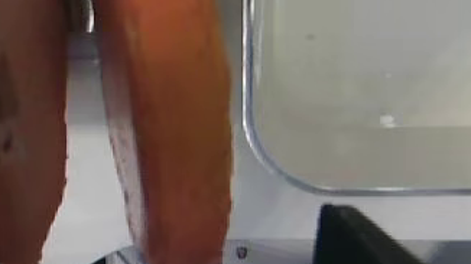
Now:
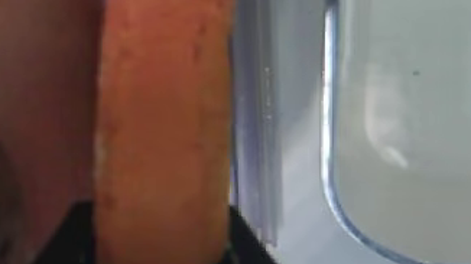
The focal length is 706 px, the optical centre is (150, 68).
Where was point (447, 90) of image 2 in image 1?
[336, 51]
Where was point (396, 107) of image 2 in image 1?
[298, 67]
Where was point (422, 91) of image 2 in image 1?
[317, 53]
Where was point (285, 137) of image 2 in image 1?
hidden
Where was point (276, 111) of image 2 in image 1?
hidden
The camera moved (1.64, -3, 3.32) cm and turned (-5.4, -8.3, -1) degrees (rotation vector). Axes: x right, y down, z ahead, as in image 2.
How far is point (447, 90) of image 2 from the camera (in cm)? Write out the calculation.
In image 1: (336, 51)
Lens distortion: small
With the camera's turn undone = (336, 51) rotated by (5.4, 8.3, 1) degrees = (453, -14)
Shift in y = -14 − 90 = -104 px
Pixels from centre = -14 − 68 = -82 px
Depth = (focal length × move down − pixels from centre × move ahead) ÷ shift = (706 × (-3) − (-82) × 3.32) ÷ (-104) = (-2118 − (-272.24)) ÷ (-104) = -1845.76 ÷ (-104) = 17.7 cm
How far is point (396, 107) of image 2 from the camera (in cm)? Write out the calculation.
In image 1: (298, 67)
Lens distortion: small
With the camera's turn undone = (298, 67) rotated by (5.4, 8.3, 1) degrees = (411, 2)
Shift in y = 2 − 107 = -105 px
Pixels from centre = 2 − 68 = -66 px
Depth = (focal length × move down − pixels from centre × move ahead) ÷ shift = (706 × (-3) − (-66) × 3.32) ÷ (-105) = (-2118 − (-219.12)) ÷ (-105) = -1898.88 ÷ (-105) = 18.1 cm
